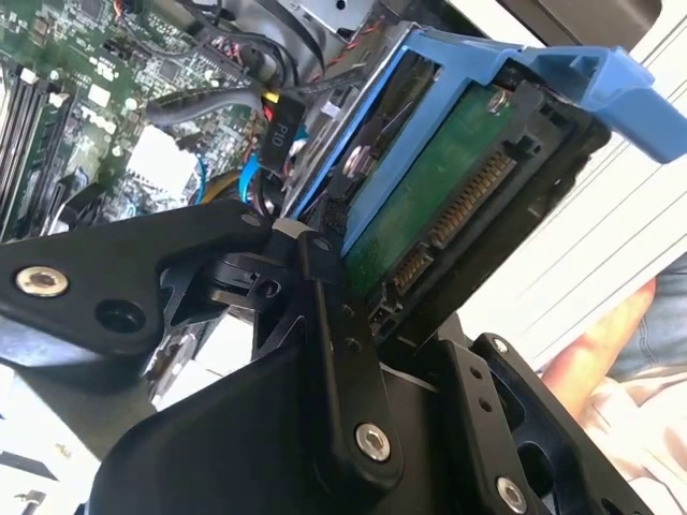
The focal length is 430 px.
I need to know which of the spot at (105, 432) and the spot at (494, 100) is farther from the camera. The farther one is the spot at (494, 100).
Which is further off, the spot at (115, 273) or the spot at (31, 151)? It's the spot at (31, 151).
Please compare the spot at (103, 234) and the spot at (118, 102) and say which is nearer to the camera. It looks like the spot at (103, 234) is nearer.
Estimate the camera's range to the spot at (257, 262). Maybe 10.3cm.
